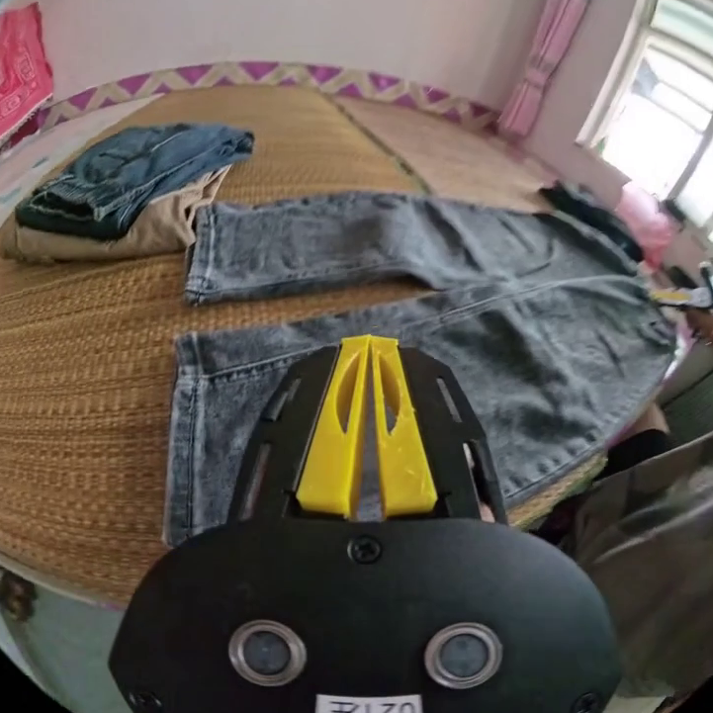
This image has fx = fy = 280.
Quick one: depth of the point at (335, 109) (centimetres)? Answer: 125.9 centimetres.
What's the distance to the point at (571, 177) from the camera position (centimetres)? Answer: 183.0 centimetres.
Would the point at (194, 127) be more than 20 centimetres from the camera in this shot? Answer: Yes.
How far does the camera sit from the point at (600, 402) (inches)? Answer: 15.5 inches.
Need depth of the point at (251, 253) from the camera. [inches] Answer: 16.7 inches.
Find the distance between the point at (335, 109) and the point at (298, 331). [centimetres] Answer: 170.1 centimetres.
